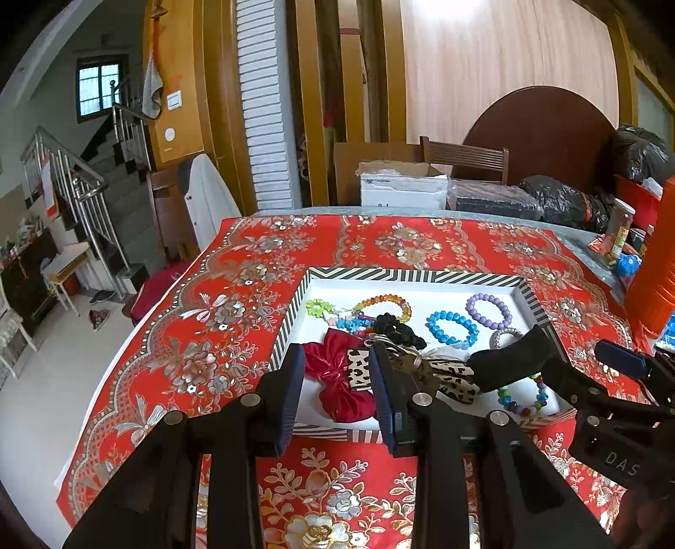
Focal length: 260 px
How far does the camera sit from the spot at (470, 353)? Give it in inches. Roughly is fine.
Looks like 11 in.
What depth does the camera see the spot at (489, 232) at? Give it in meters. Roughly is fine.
Roughly 0.52 m from the viewpoint.
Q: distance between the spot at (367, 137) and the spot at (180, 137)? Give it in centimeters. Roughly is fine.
Somewhere around 87 cm.
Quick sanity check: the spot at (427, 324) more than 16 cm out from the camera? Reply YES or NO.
YES.
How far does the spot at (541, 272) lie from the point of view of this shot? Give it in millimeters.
Roughly 393 mm.
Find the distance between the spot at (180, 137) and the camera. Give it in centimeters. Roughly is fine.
That's 90 cm.
